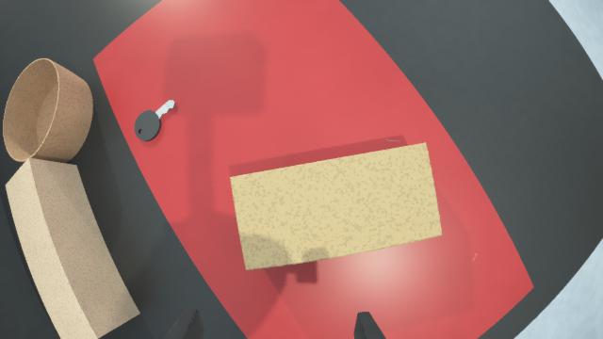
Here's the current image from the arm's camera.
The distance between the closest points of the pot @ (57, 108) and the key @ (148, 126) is 2.4 inches.
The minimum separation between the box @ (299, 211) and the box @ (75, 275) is 5.0 inches.
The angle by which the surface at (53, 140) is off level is 89 degrees.
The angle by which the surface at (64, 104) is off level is 89 degrees.
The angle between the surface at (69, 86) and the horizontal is 88 degrees.
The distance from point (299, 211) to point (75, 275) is 7.1 inches.
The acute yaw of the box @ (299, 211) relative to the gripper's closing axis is 10 degrees.
